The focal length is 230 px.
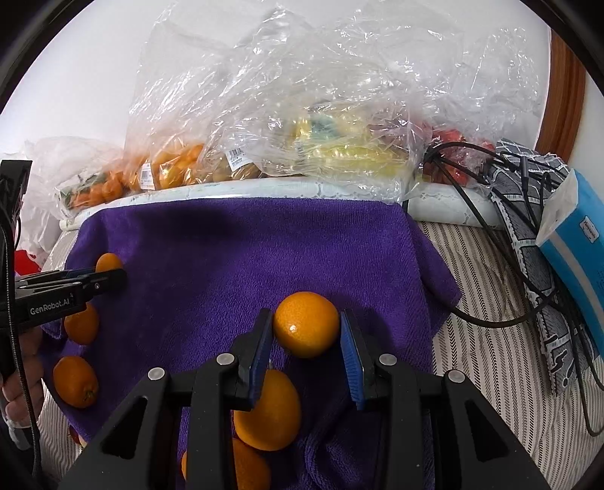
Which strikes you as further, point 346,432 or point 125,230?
point 125,230

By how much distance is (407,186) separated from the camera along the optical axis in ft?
0.47

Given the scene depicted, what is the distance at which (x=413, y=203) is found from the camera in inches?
6.47

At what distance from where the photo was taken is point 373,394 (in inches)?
2.44

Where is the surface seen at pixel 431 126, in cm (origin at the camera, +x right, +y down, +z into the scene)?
(10.9, -11.4, 15.9)

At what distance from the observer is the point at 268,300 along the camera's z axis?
0.477 feet

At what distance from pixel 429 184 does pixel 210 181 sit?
201 millimetres

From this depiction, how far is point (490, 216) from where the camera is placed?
14.8 centimetres

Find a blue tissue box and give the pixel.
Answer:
(573,245)

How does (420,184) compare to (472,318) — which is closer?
(472,318)

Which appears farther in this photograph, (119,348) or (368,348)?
(119,348)

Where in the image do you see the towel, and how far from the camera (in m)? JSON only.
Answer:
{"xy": [233, 256], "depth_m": 0.170}

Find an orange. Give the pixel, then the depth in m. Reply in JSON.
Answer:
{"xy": [307, 324], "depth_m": 0.104}

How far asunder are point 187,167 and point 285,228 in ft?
0.56

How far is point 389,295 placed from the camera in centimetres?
11.6

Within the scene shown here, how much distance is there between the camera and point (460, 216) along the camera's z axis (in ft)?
0.53

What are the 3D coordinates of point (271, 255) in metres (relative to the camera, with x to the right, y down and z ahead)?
(-0.025, -0.001, 0.165)

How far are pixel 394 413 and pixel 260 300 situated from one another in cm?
11.1

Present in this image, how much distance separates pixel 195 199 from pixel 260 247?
2.83 inches

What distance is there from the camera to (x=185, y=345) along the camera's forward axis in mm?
132
